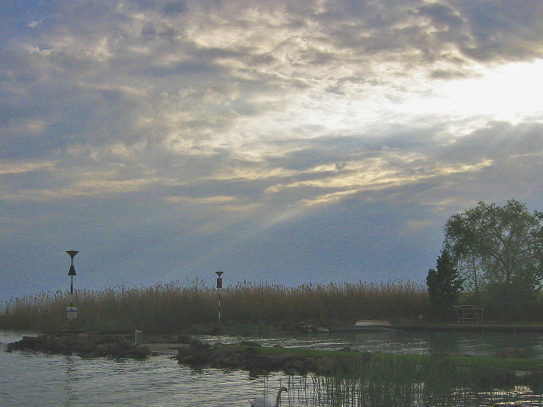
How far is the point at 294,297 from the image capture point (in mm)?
32404

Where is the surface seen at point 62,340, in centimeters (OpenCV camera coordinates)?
(-731, 480, 2130)

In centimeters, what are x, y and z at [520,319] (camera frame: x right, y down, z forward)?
(1217, 567, 3040)

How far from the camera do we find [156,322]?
1112 inches

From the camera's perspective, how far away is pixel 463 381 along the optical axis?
12330 mm

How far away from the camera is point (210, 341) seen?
23.2 metres

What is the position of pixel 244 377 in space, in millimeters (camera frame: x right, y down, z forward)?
(-651, 4139, 14620)

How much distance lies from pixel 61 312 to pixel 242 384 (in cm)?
1943

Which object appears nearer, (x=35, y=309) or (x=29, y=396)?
(x=29, y=396)

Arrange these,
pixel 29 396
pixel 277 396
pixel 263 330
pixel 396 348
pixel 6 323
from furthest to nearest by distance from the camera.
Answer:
pixel 6 323 > pixel 263 330 > pixel 396 348 > pixel 29 396 > pixel 277 396

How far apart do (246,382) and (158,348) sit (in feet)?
24.5

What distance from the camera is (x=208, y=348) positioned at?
1759 cm

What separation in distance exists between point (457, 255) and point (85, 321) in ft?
61.2

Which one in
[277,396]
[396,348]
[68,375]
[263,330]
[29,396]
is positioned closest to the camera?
[277,396]

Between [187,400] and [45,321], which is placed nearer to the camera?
[187,400]

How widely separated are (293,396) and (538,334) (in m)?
16.3

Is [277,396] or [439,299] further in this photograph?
[439,299]

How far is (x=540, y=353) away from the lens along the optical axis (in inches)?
677

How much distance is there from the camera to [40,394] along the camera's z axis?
41.3 ft

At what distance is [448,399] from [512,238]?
21.4 meters

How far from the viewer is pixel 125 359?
18.4 meters

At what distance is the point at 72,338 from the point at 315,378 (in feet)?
37.8

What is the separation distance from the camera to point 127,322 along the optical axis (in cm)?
2785
